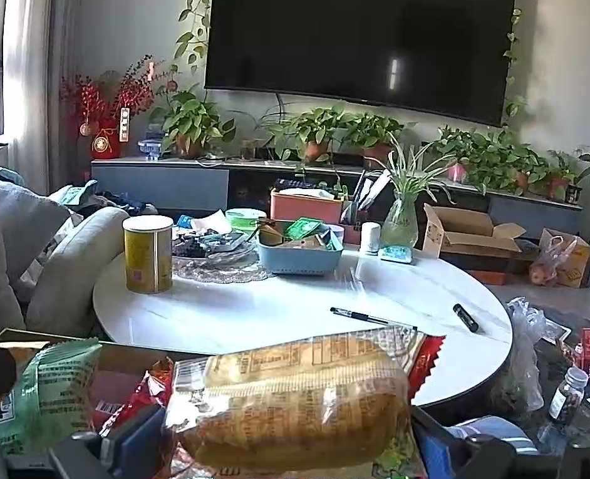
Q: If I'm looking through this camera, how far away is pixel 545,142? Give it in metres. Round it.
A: 2.43
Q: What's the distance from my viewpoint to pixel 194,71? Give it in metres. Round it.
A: 2.15
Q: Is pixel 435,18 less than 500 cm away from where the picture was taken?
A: Yes
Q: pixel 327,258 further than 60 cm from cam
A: Yes
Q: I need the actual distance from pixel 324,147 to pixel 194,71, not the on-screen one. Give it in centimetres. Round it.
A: 74
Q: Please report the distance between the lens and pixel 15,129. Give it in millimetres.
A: 1782
